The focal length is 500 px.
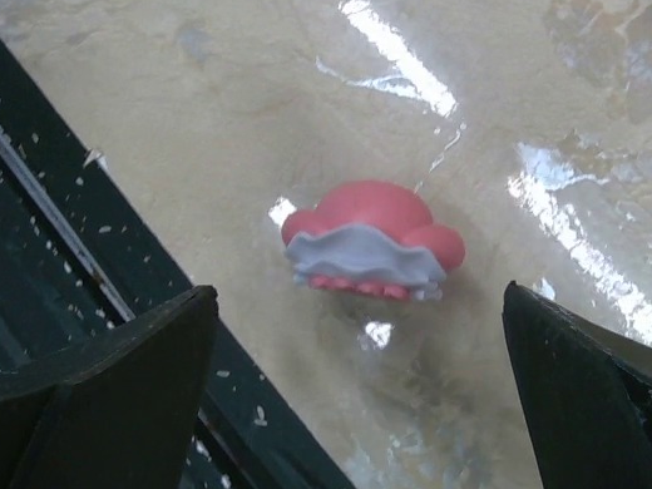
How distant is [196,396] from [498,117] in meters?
0.145

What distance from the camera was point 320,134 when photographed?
205 millimetres

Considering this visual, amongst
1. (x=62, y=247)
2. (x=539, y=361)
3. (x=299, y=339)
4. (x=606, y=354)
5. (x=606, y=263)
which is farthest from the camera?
(x=62, y=247)

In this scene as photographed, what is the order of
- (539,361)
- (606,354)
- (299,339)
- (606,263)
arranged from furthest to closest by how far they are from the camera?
(299,339) > (606,263) > (539,361) > (606,354)

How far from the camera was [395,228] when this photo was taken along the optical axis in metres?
0.143

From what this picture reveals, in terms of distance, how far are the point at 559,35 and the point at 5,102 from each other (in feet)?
0.829

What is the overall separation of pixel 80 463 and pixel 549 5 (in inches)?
8.02

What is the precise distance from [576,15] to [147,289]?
0.209 metres

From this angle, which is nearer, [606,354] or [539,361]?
[606,354]

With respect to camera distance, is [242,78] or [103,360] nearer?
[103,360]

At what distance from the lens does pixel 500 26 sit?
186mm

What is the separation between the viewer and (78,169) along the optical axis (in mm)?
235

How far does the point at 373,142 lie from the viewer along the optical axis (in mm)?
199

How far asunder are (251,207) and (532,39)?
13.1 cm

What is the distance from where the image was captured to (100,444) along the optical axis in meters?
0.088

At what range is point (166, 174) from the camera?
22.3 centimetres

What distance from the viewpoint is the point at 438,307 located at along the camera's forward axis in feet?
0.627

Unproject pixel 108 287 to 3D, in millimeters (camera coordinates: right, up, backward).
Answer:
(-98, -20, -231)

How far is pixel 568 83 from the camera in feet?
0.586

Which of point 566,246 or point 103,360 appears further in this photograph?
point 566,246

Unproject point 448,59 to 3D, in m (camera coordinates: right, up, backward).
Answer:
(0.049, 0.073, -0.191)

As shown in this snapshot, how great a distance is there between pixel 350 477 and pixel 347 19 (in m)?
0.187

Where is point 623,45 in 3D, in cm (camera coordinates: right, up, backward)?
(11.1, 7.4, -17.4)
